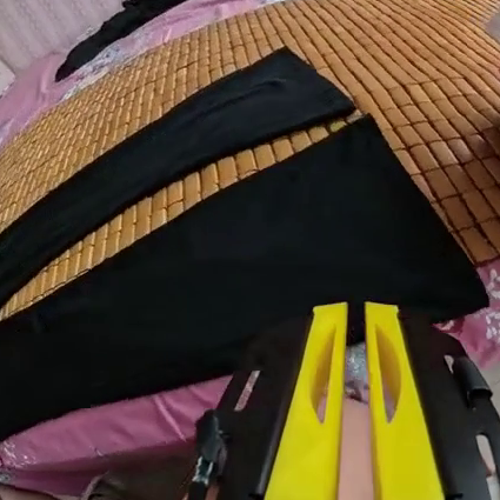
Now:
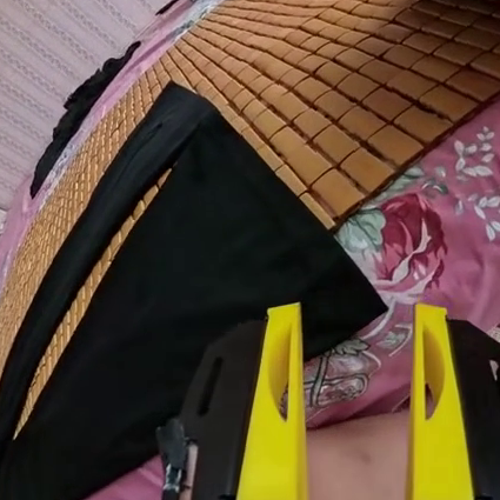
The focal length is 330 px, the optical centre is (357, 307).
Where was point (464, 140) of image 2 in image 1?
[497, 270]
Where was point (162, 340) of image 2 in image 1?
[225, 315]
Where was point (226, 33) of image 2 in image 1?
[326, 36]
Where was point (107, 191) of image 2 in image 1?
[173, 128]
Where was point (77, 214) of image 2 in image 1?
[120, 133]
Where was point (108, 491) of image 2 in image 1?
[105, 420]
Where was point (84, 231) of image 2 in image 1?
[130, 159]
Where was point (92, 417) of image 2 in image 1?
[113, 350]
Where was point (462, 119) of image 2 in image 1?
out of view
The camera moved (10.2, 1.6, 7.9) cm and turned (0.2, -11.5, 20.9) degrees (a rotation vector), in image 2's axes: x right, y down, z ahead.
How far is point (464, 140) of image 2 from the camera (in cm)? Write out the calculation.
Match in image 1: (497, 270)
Lens distortion: too large to triangulate
Estimated depth ≈ 18.9 cm
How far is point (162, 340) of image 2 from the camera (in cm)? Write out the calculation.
Match in image 1: (225, 315)
Lens distortion: too large to triangulate
Estimated depth ≈ 23.5 cm
